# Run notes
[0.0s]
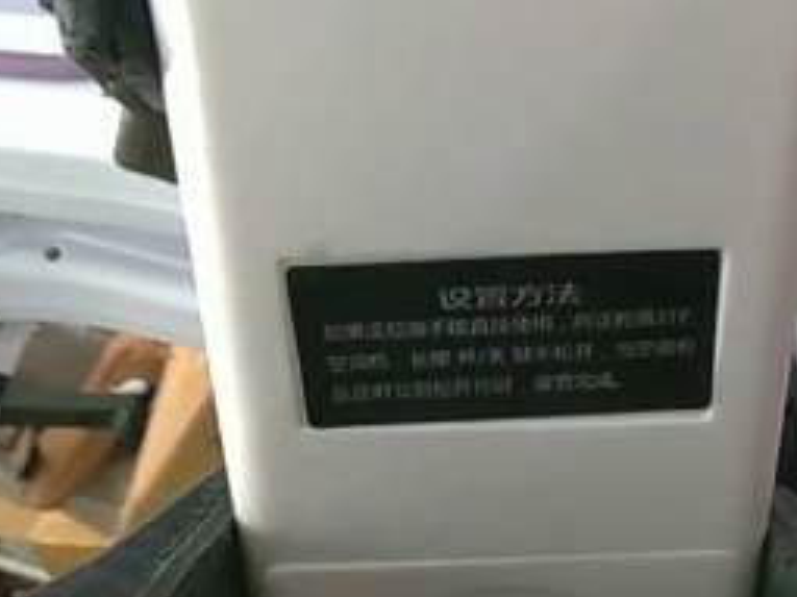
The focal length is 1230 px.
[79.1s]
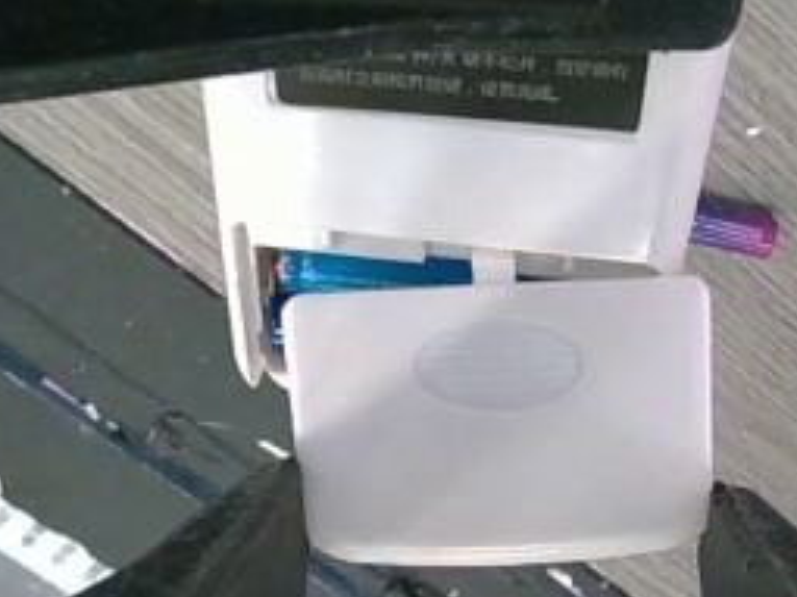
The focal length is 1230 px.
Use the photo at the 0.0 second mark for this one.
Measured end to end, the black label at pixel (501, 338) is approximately 3.5 cm.
